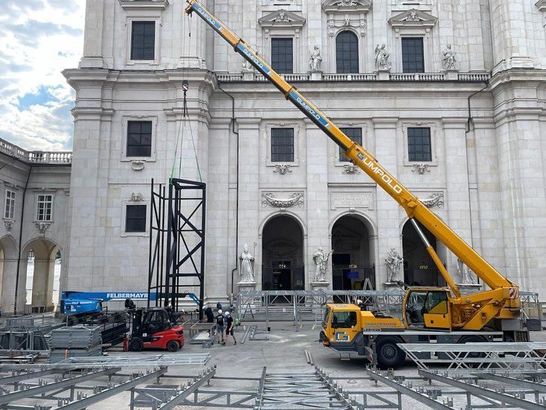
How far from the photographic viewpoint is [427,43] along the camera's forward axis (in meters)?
35.0

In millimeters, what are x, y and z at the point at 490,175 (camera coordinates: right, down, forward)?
(15644, -2127, 32750)

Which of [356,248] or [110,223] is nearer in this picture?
[110,223]

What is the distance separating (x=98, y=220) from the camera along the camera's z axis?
3041 centimetres

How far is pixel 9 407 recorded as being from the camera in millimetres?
7234

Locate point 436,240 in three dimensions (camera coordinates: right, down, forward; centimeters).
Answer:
(1260, 274, 3506)

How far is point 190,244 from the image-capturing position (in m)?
30.0

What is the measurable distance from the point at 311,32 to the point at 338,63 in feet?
10.1

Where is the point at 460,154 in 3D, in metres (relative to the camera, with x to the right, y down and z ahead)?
(13.54, -3.66, 33.00)

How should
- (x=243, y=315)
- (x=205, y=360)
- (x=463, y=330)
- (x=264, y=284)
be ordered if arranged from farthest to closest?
(x=264, y=284)
(x=243, y=315)
(x=463, y=330)
(x=205, y=360)

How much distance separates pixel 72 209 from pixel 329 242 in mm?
17524

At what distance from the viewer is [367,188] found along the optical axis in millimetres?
32969

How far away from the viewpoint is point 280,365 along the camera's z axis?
1645cm

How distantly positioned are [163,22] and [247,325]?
71.4 feet

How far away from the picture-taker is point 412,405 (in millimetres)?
11641

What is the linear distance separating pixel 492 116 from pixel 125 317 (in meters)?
28.3

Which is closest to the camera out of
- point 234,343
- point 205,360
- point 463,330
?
point 205,360

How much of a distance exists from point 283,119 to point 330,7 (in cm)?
959

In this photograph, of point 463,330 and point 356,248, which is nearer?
point 463,330

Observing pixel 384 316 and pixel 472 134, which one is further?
pixel 472 134

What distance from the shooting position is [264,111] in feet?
110

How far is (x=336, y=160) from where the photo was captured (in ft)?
109

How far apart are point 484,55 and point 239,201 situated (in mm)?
21616
